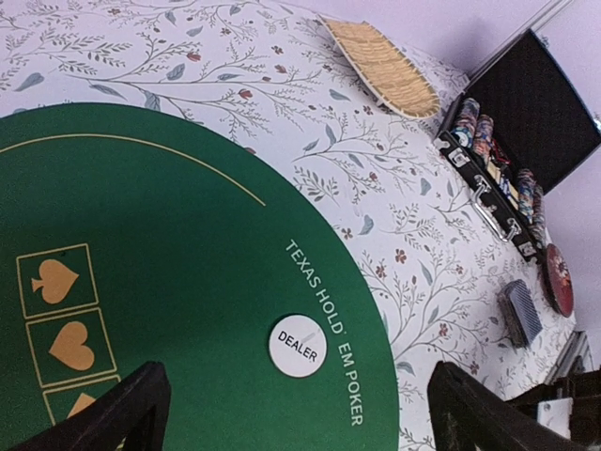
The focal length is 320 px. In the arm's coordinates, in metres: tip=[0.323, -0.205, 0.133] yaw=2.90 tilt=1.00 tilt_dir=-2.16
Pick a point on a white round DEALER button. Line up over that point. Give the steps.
White round DEALER button: at (299, 346)
Spot straight below the gripper: (213, 373)
Error right in the image ≈ 0.063 m
Error up in the image ≈ 0.023 m
Image right, in the arm's axes = (cos(yaw), sin(yaw)) = (cos(2.90), sin(2.90)) = (-0.971, 0.239)
Image up, in the arm's axes = (-sin(yaw), cos(yaw)) = (-0.239, -0.971)
Move = error right × image right + error up × image up = 0.063 × (-0.971, 0.239) + 0.023 × (-0.239, -0.971) = (-0.067, -0.007) m
Goal = tip + move = (0.323, -0.205) + (-0.067, -0.007) = (0.256, -0.212) m
Distance to move = √((-0.067)² + (-0.007)²) = 0.067 m
Already lined up (within 0.02 m)? 0.067 ≥ 0.02, so no
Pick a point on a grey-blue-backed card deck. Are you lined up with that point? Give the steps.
Grey-blue-backed card deck: at (522, 312)
Spot straight below the gripper: (213, 373)
Error right in the image ≈ 0.404 m
Error up in the image ≈ 0.051 m
Image right, in the arm's axes = (cos(yaw), sin(yaw)) = (cos(2.90), sin(2.90)) = (-0.971, 0.239)
Image up, in the arm's axes = (-sin(yaw), cos(yaw)) = (-0.239, -0.971)
Move = error right × image right + error up × image up = 0.404 × (-0.971, 0.239) + 0.051 × (-0.239, -0.971) = (-0.404, 0.047) m
Goal = tip + move = (0.323, -0.205) + (-0.404, 0.047) = (-0.081, -0.158) m
Distance to move = √((-0.404)² + 0.047²) = 0.407 m
Lined up (within 0.02 m)? 0.407 ≥ 0.02, so no
